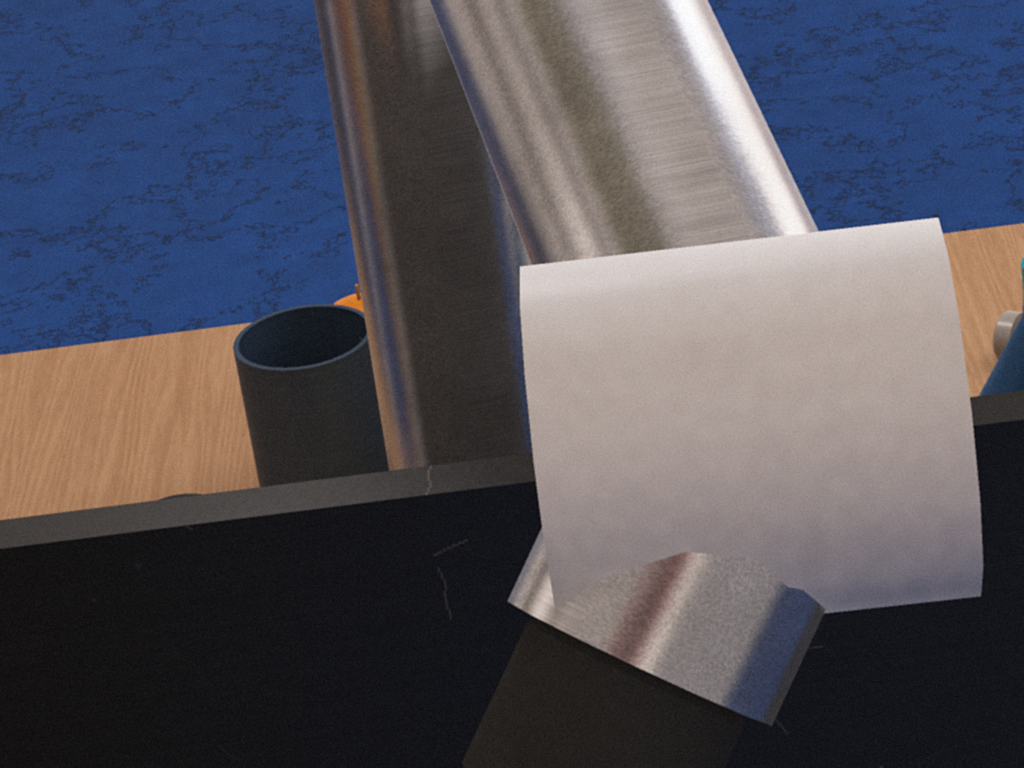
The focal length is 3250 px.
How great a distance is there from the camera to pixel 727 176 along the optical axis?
35.34 inches

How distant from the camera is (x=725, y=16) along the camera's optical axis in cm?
466.6

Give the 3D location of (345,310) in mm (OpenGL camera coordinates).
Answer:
(-97, 43, -1885)

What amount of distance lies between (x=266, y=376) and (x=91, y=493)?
178mm

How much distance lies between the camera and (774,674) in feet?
2.816

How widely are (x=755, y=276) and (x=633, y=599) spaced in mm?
90

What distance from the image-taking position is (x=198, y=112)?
4608 millimetres

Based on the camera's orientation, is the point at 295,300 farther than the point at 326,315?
Yes

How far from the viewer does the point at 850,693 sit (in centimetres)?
114.0

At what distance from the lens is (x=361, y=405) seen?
185.0cm

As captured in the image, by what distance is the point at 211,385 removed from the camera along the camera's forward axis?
2.055 meters

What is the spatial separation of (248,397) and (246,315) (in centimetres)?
216.1

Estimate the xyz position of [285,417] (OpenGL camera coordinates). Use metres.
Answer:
(-0.128, -0.019, -1.841)

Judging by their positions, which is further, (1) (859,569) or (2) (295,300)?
(2) (295,300)

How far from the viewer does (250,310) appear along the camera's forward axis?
13.179 ft

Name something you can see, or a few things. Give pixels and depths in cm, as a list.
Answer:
- mug (310,395): 183.2 cm

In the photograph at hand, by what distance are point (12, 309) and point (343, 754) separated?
3.027 meters

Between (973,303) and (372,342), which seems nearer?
(372,342)
